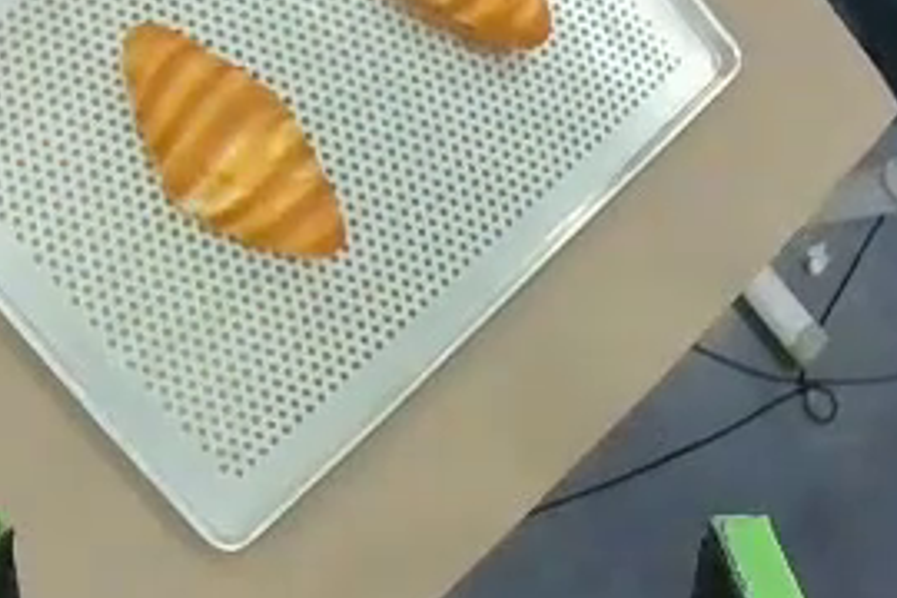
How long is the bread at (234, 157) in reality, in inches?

Approximately 4.9 in.

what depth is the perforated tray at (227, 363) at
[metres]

Approximately 0.600 m.

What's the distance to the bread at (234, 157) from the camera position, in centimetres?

Approximately 56.6 cm.

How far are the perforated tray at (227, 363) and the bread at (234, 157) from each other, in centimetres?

Approximately 10.8 cm.

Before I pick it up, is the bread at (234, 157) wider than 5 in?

No.

